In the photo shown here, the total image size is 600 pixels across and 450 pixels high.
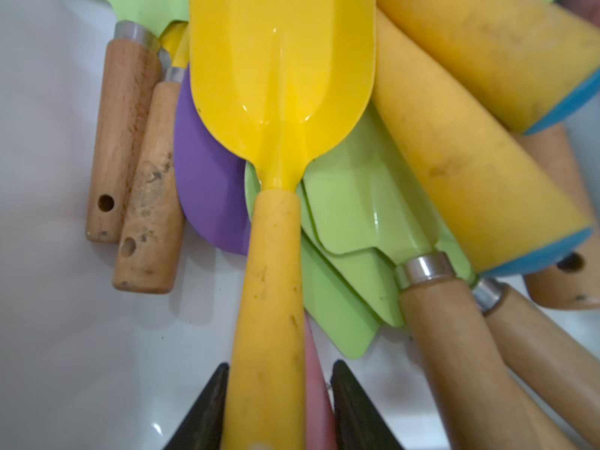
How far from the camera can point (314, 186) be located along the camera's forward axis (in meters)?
0.100

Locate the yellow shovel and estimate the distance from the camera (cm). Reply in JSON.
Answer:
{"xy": [279, 97], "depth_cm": 9.6}

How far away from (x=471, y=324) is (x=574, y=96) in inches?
2.58

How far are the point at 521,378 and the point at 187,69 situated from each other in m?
0.171

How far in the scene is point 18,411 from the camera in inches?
2.69

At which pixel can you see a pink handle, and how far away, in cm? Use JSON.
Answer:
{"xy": [314, 374], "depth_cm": 8.3}

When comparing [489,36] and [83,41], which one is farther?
[83,41]

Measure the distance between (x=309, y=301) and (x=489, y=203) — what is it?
6.3 centimetres

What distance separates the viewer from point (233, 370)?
0.066 m

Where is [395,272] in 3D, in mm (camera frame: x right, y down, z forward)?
(37, 18, 102)

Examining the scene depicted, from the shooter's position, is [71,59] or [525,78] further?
[71,59]

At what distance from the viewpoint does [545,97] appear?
7.5cm

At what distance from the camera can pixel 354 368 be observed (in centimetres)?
11.7

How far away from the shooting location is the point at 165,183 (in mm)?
92

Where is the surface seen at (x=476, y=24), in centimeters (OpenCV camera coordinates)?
(5.2, -5.6, 8.0)

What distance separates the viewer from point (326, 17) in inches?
3.86

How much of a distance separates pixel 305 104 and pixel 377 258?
64 millimetres

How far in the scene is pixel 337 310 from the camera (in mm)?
99

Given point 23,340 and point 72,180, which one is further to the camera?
point 72,180
